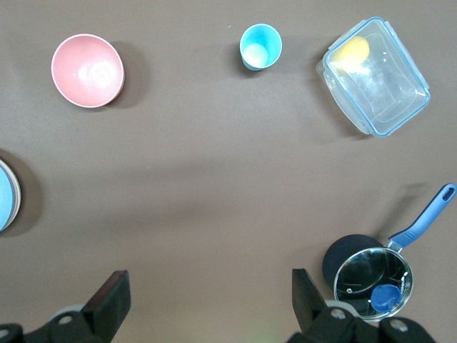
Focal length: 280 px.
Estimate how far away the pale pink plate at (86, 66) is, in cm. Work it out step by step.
Actual size ≈ 13.7 cm
Opposite edges: (63, 95), (111, 46)
Apparent size = √((111 - 63)² + (95 - 46)²) = 69 px
Depth = focal length · actual size / apparent size = 280 · 13.7 / 69 = 55.6 cm
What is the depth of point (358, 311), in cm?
60.6
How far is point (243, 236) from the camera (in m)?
0.64
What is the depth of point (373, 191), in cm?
63.7
